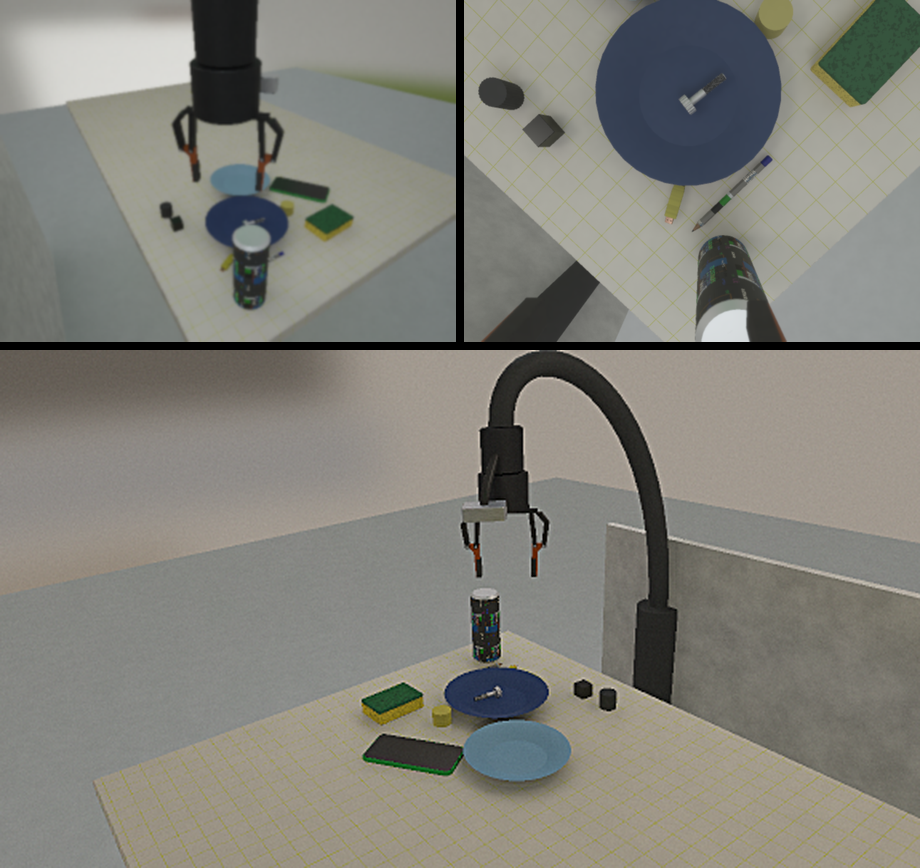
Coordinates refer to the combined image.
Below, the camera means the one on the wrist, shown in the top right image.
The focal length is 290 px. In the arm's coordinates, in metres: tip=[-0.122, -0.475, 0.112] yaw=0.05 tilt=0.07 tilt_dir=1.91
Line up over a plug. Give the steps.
Plug: at (674, 203)
Where the gripper would land: (679, 212)
Error right in the image ≈ -0.004 m
Error up in the image ≈ 0.012 m
Image right, in the arm's axes = (cos(yaw), sin(yaw)) = (cos(0.05), sin(0.05)) = (0.999, 0.050)
Image up, in the arm's axes = (-sin(yaw), cos(yaw)) = (-0.050, 0.999)
Move = error right × image right + error up × image up = -0.004 × (0.999, 0.050) + 0.012 × (-0.050, 0.999) = (-0.005, 0.012) m
Goal = tip + move = (-0.122, -0.475) + (-0.005, 0.012) = (-0.127, -0.463) m
Distance to move = √((-0.005)² + 0.012²) = 0.013 m
Lined up before moving (within 0.02 m)? 0.013 < 0.02, so yes
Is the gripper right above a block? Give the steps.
Block: at (543, 130)
Where the gripper would land: (679, 212)
Error right in the image ≈ -0.129 m
Error up in the image ≈ 0.085 m
Image right, in the arm's axes = (cos(yaw), sin(yaw)) = (cos(0.05), sin(0.05)) = (0.999, 0.050)
Image up, in the arm's axes = (-sin(yaw), cos(yaw)) = (-0.050, 0.999)
Move = error right × image right + error up × image up = -0.129 × (0.999, 0.050) + 0.085 × (-0.050, 0.999) = (-0.133, 0.078) m
Goal = tip + move = (-0.122, -0.475) + (-0.133, 0.078) = (-0.255, -0.397) m
Distance to move = √((-0.133)² + 0.078²) = 0.154 m
Lined up (within 0.02 m)? 0.154 ≥ 0.02, so no
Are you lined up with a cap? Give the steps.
Cap: at (501, 94)
Where the gripper would land: (679, 212)
Error right in the image ≈ -0.164 m
Error up in the image ≈ 0.118 m
Image right, in the arm's axes = (cos(yaw), sin(yaw)) = (cos(0.05), sin(0.05)) = (0.999, 0.050)
Image up, in the arm's axes = (-sin(yaw), cos(yaw)) = (-0.050, 0.999)
Move = error right × image right + error up × image up = -0.164 × (0.999, 0.050) + 0.118 × (-0.050, 0.999) = (-0.170, 0.110) m
Goal = tip + move = (-0.122, -0.475) + (-0.170, 0.110) = (-0.292, -0.365) m
Distance to move = √((-0.170)² + 0.110²) = 0.202 m
Lined up (within 0.02 m)? 0.202 ≥ 0.02, so no
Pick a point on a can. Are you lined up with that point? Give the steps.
Can: at (725, 290)
Where the gripper would land: (679, 212)
Error right in the image ≈ 0.039 m
Error up in the image ≈ -0.023 m
Image right, in the arm's axes = (cos(yaw), sin(yaw)) = (cos(0.05), sin(0.05)) = (0.999, 0.050)
Image up, in the arm's axes = (-sin(yaw), cos(yaw)) = (-0.050, 0.999)
Move = error right × image right + error up × image up = 0.039 × (0.999, 0.050) + (-0.023) × (-0.050, 0.999) = (0.040, -0.021) m
Goal = tip + move = (-0.122, -0.475) + (0.040, -0.021) = (-0.082, -0.496) m
Distance to move = √(0.040² + (-0.021)²) = 0.045 m
Lined up (within 0.02 m)? 0.045 ≥ 0.02, so no
